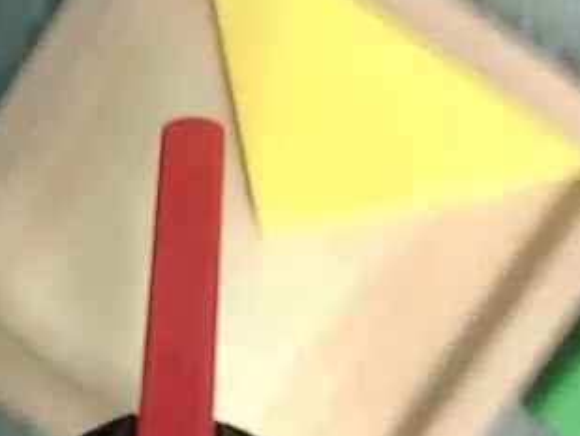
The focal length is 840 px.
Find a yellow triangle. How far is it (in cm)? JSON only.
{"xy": [363, 124], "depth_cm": 17.5}
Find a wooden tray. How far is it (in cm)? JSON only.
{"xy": [376, 346], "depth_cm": 18.5}
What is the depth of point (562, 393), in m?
0.176
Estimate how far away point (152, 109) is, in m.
0.186
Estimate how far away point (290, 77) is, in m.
0.176
